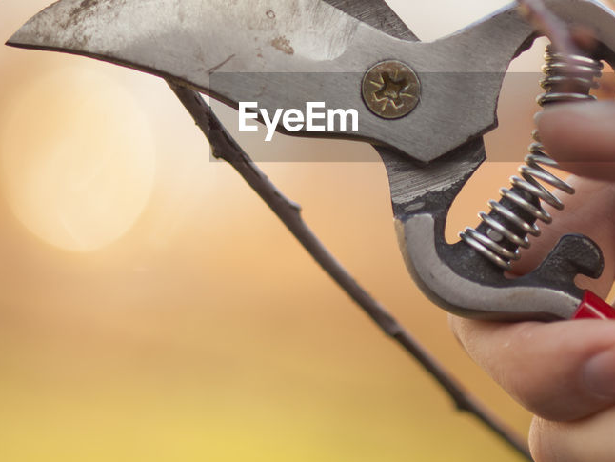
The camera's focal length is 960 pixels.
what is distance of the metal coil spring to the camera
[inches] Leave out the unit. Answer: 6.6
Give me the direct distance from the curved steel blade at (x=286, y=53) to the metal coil spring at (x=534, y=173). [inches] Leave out the unit. Answer: 1.9
What's the depth to the curved steel blade at (x=286, y=53)? [inches] Leave out the unit. Answer: 6.4
please estimate depth for the surface at (x=193, y=1)
[inches] Leave out the unit. Answer: 6.2
Is the gap between the camera and the surface at (x=473, y=50) smaller than 20 inches? Reply YES or NO. Answer: YES
Guess how far the surface at (x=68, y=25) is from the lens. [inches] Leave out the unit. Answer: 6.1
